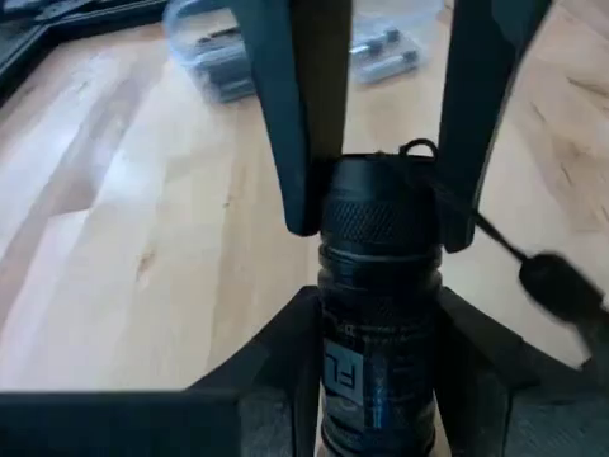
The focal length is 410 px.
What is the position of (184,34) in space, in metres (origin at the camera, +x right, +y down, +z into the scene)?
(-0.125, -0.204, 0.443)

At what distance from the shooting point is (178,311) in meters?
0.20

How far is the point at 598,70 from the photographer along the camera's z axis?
0.26m

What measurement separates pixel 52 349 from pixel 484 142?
0.21 metres

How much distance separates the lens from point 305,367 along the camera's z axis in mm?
64

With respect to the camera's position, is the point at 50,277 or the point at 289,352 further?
the point at 50,277

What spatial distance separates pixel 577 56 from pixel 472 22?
287 millimetres

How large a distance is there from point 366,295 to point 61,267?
218 millimetres

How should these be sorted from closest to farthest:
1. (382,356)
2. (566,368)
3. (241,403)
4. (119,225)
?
(241,403) < (566,368) < (382,356) < (119,225)

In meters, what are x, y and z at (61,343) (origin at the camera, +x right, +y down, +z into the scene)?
(-0.115, 0.055, 0.203)

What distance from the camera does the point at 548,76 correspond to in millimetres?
268

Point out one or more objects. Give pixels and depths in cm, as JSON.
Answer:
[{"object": "black flashlight", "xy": [378, 286], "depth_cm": 8.1}]

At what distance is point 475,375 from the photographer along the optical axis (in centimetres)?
6.6

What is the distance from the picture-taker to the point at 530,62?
0.28 meters

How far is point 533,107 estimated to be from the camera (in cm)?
24.9

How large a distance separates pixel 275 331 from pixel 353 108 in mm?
241

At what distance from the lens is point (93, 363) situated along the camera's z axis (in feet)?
0.63

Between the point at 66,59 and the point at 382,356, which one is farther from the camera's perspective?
the point at 66,59
